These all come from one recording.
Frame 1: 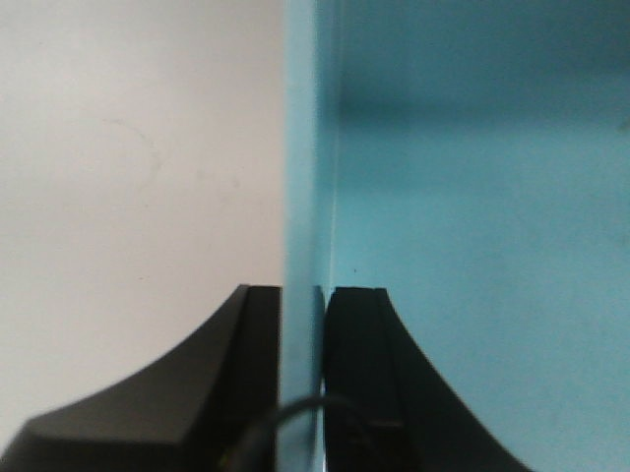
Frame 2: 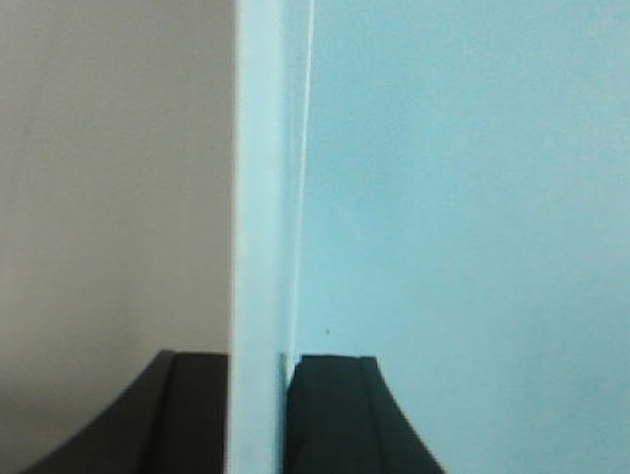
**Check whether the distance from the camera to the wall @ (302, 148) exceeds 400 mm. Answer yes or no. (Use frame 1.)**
no

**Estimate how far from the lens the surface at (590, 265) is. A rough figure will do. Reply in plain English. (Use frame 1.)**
The distance between the lens and the surface at (590, 265) is 196 mm.

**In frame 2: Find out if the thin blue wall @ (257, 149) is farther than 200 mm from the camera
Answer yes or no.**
no

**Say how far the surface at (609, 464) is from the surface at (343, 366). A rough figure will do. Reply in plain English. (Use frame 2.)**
A string stretched from the surface at (609, 464) to the surface at (343, 366) would measure 128 mm.

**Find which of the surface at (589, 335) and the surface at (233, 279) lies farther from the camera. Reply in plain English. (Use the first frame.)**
Of the surface at (589, 335) and the surface at (233, 279), the one with the larger depth is the surface at (233, 279).

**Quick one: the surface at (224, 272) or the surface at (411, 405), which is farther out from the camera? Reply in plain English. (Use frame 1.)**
Of the surface at (411, 405) and the surface at (224, 272), the one farther from the camera is the surface at (224, 272).

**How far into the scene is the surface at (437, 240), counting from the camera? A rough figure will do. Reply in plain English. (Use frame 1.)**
Looking through the camera, the surface at (437, 240) is about 203 mm away.

